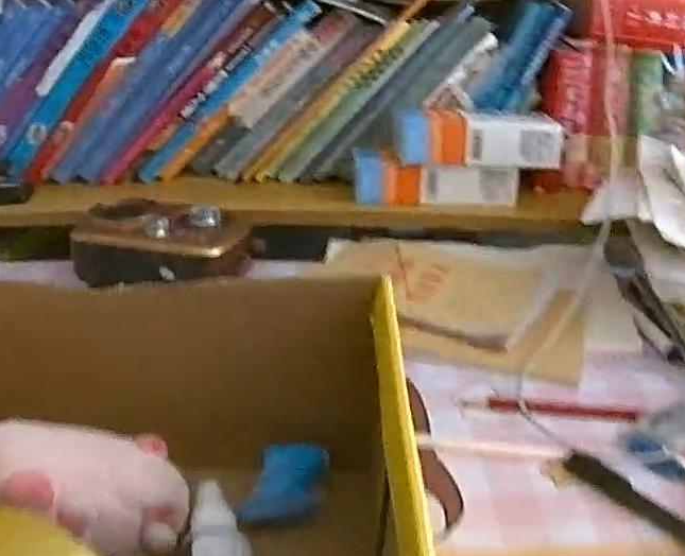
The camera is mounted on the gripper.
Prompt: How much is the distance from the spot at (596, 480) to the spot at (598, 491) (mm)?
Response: 7 mm

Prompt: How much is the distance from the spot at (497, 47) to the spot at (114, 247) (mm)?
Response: 395 mm

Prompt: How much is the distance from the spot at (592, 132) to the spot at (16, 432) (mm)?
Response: 595 mm

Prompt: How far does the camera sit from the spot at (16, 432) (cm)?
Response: Looks like 32.5 cm.

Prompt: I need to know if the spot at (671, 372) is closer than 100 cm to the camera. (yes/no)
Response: yes

